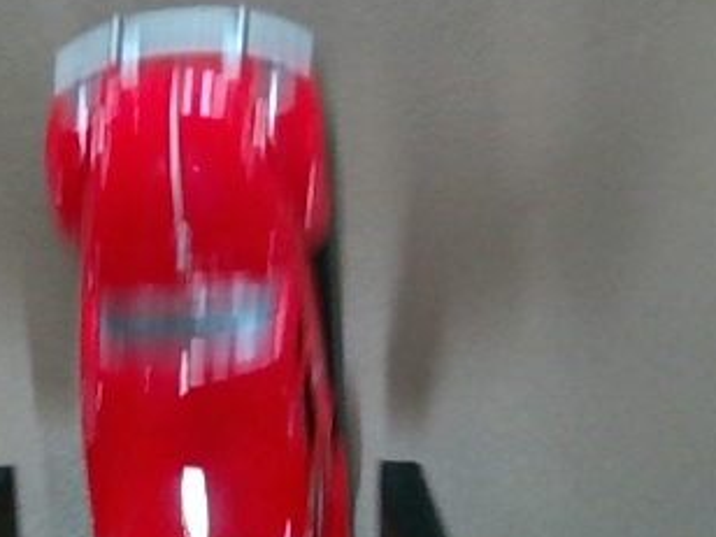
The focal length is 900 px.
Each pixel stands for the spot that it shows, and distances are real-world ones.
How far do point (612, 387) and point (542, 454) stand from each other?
18mm

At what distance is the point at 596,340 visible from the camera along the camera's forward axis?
17.2 centimetres

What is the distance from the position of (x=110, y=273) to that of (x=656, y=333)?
0.099m

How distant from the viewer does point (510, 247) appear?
6.53 inches

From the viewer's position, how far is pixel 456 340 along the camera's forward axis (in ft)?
0.559

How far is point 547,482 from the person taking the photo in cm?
17.9

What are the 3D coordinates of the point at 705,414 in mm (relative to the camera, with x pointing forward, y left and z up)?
(178, -63, -26)

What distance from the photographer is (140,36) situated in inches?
5.81

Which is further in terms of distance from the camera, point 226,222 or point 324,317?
point 324,317

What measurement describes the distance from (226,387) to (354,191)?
0.042 meters

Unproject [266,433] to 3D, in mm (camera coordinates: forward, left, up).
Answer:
(145, 15, -26)

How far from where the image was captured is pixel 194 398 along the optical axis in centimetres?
14.1

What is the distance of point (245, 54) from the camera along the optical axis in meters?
0.147

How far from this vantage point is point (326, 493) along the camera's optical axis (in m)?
0.159

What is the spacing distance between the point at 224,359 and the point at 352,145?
0.146ft

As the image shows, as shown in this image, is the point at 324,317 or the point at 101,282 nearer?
the point at 101,282

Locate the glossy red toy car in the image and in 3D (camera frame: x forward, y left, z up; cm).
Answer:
(198, 389), at (14.0, 2.5, -1.8)

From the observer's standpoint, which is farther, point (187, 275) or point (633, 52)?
point (633, 52)
